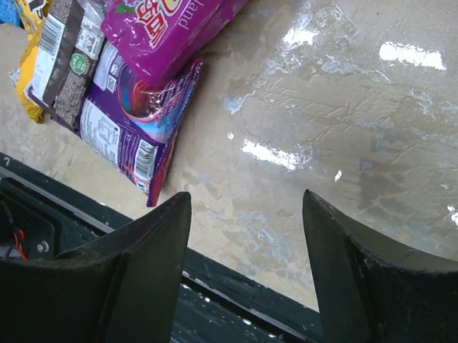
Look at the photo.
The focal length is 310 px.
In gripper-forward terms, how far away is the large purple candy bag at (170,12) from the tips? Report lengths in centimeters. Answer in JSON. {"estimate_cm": 9.9}
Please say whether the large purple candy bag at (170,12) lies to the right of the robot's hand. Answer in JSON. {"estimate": false}
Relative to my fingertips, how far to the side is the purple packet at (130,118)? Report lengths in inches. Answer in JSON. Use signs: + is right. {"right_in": -3.7}
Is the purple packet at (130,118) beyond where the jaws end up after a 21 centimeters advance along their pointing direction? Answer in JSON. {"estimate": false}
